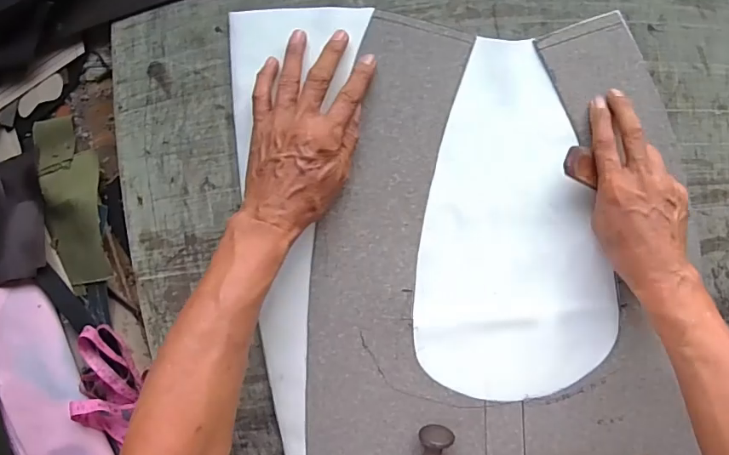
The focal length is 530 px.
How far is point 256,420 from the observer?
18.70 inches

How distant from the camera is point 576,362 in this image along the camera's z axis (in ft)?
1.431

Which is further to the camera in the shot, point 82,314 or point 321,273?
point 82,314

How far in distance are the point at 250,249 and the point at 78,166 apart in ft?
0.810

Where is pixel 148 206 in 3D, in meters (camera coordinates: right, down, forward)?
(-0.206, -0.024, 0.467)

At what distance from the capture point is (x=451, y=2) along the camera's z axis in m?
0.416

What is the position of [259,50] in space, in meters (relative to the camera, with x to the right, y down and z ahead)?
(-0.096, -0.157, 0.438)

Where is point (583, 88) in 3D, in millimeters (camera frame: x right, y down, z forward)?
(182, -123, 408)

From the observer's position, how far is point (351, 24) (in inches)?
16.90

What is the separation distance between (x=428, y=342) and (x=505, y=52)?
0.261 m

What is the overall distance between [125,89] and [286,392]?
32.8 centimetres

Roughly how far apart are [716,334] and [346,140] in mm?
326

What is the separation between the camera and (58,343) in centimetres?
47.1

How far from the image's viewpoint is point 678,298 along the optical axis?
342mm

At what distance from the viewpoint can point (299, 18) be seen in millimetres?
434

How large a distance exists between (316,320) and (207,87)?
0.232m

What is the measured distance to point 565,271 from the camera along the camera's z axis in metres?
0.428

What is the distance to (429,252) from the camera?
44.4cm

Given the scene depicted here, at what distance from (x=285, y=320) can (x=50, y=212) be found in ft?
0.954
